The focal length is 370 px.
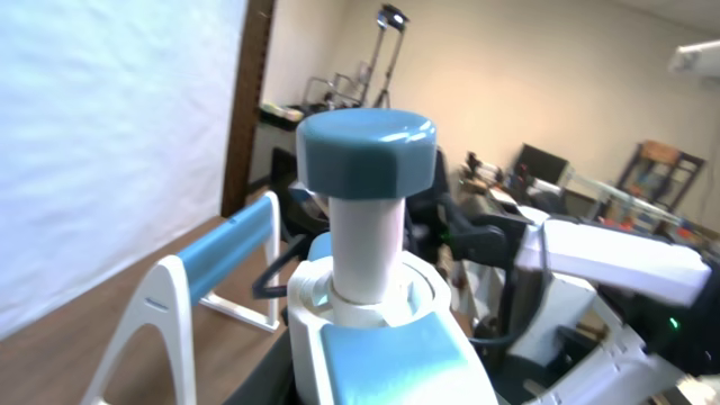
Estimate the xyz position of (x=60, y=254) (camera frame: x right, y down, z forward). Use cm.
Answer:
(-48.7, 8.5, 60.3)

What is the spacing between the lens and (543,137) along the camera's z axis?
100.49 inches

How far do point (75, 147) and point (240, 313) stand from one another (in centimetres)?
41.3

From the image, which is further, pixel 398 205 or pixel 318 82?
pixel 318 82

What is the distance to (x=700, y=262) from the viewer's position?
1.198 feet

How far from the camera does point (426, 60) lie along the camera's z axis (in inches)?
105.31

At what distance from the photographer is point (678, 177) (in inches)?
86.96

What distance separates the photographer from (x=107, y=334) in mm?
608

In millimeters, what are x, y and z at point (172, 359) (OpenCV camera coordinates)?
(-210, 182, 425)

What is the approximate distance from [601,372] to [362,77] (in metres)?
2.634

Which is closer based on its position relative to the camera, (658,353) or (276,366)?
(276,366)

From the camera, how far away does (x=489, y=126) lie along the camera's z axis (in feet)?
8.672

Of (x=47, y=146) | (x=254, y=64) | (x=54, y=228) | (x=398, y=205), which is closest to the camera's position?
(x=398, y=205)

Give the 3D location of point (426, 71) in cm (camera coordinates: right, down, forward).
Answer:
(55.3, -97.8, 268.8)

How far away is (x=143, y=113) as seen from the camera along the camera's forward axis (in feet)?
2.272

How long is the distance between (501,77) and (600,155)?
85.9cm

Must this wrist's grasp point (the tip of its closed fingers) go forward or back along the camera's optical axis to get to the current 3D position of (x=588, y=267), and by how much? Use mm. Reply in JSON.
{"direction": "forward", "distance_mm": 281}

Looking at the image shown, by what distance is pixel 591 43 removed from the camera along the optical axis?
2368 mm

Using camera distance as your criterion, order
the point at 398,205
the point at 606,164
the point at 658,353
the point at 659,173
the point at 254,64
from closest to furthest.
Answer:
1. the point at 398,205
2. the point at 658,353
3. the point at 254,64
4. the point at 659,173
5. the point at 606,164

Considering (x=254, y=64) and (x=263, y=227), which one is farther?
(x=254, y=64)

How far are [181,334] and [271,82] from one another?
1.822 metres

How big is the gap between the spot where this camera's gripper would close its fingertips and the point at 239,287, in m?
0.795

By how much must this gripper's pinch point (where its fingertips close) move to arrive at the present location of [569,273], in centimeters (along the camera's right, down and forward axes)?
(23.0, 3.8, 28.6)

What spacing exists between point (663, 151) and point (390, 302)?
294.3 cm

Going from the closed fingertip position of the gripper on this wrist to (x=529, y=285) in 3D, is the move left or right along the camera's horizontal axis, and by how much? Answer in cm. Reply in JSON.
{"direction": "right", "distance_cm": 19.2}

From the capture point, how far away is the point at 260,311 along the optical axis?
78.3cm

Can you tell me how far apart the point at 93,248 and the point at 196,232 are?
12.63 inches
